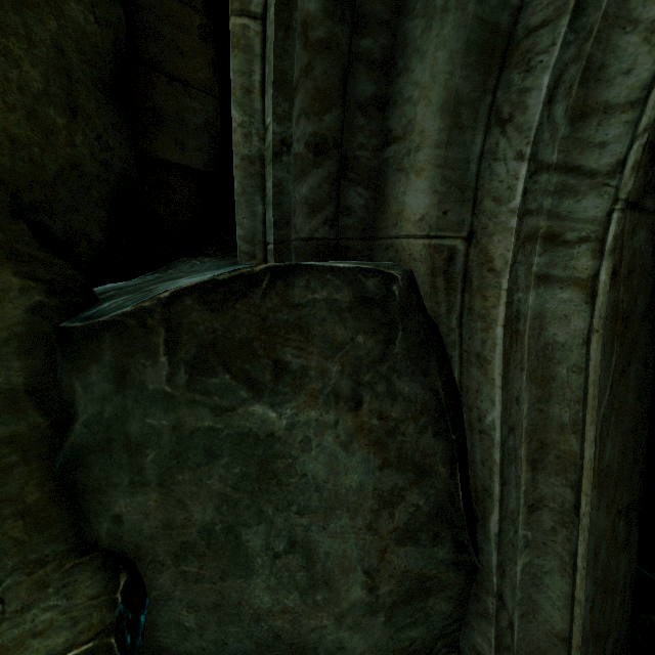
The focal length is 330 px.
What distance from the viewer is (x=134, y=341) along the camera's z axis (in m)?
0.84

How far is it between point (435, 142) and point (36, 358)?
122 centimetres

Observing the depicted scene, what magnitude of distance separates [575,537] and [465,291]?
0.81 metres

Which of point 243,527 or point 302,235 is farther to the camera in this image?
point 302,235

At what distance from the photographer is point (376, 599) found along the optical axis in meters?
1.02

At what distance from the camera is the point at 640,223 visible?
0.84 metres

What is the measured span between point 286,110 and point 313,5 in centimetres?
29

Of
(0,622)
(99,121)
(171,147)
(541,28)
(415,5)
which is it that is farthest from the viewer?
(171,147)

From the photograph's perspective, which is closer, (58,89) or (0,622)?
(0,622)

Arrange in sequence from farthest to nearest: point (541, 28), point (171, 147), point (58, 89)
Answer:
point (171, 147), point (58, 89), point (541, 28)

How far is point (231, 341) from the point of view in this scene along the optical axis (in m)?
0.88

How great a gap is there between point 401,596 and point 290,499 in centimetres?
53

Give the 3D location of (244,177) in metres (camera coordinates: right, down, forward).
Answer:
(-0.31, -0.57, 1.24)

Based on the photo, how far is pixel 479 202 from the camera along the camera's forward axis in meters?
1.01

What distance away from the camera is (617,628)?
108 centimetres

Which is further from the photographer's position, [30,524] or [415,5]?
[415,5]

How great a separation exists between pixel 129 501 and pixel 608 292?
138 cm

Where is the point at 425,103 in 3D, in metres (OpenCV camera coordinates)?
(0.27, -0.62, 0.90)

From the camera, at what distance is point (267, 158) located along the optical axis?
119 cm

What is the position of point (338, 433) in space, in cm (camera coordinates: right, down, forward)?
(3, 30, 92)

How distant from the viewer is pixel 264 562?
94 centimetres

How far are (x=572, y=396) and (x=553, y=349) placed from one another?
145 mm

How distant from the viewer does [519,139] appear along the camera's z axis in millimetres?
878
